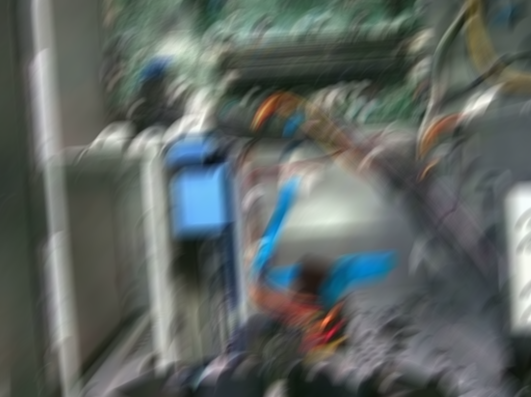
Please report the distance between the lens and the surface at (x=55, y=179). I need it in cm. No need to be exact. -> 17
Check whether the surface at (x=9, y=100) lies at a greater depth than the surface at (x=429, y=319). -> no
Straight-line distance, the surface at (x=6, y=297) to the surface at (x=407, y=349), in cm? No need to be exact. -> 23
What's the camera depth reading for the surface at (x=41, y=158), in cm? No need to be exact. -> 17
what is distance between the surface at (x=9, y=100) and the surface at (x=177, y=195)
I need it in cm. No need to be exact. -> 8
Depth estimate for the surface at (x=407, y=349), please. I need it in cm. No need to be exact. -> 27
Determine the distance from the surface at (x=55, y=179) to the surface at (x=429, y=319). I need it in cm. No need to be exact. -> 27
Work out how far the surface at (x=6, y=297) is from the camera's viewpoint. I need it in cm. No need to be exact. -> 16
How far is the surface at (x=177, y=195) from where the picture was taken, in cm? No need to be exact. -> 18
